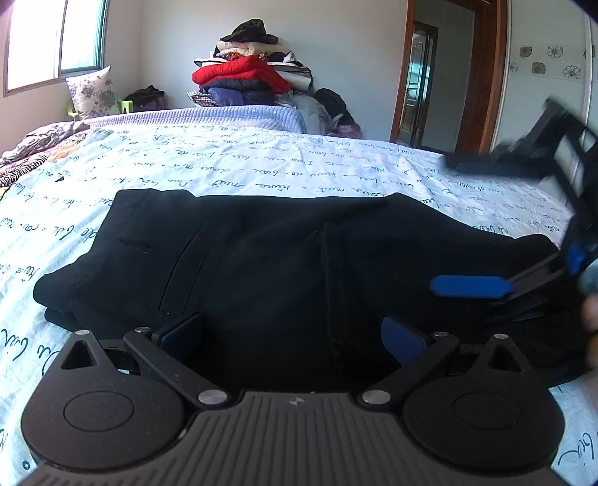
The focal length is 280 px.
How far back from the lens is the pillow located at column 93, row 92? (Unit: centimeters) Along the camera's viewing axis, the pillow located at column 93, row 92 is 145.6cm out.
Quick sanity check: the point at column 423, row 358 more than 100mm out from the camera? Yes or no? No
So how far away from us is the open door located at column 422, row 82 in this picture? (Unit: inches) Looking through the camera, the open door located at column 422, row 82 is about 127.3in away.
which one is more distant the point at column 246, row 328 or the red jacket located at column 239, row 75 For the point at column 246, row 328 versus the red jacket located at column 239, row 75, the deeper object is the red jacket located at column 239, row 75.
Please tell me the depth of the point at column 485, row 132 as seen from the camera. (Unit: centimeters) Along the camera's viewing axis, the point at column 485, row 132 is 124.6cm out.
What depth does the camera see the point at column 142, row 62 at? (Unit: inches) Looking through the camera, the point at column 142, row 62 is about 81.0in away.
